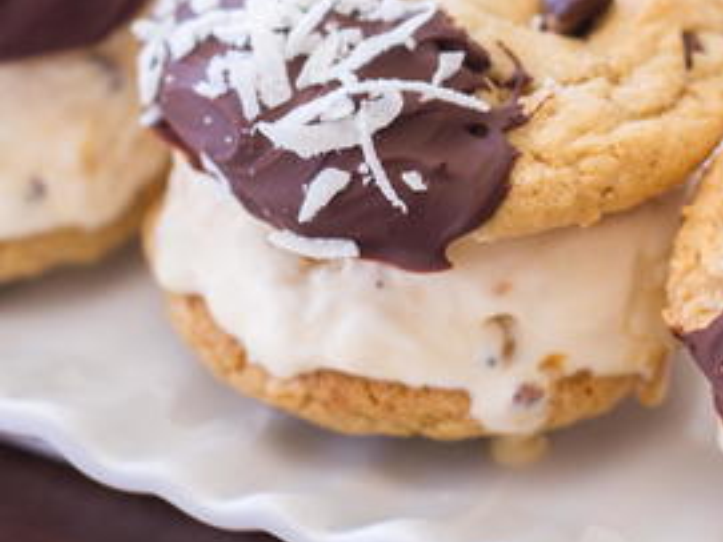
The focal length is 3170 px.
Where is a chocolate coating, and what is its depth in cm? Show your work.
Position in the image: (404, 145)
Endpoints: (158, 92), (508, 172)
Size in the image = √((508 − 158)² + (172 − 92)²) = 359 px
Real size ≈ 4.7 cm
Depth = focal length × real size / size in the image = 3170 × 4.7 / 359 = 41.5 cm
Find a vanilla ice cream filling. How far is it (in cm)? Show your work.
Position in the image: (436, 311)
Endpoints: (158, 279), (665, 332)
Size in the image = √((665 − 158)² + (332 − 279)²) = 510 px
Real size ≈ 6.9 cm
Depth = focal length × real size / size in the image = 3170 × 6.9 / 510 = 42.9 cm
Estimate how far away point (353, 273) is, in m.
0.431
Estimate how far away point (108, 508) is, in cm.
44.4
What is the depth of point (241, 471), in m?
0.440
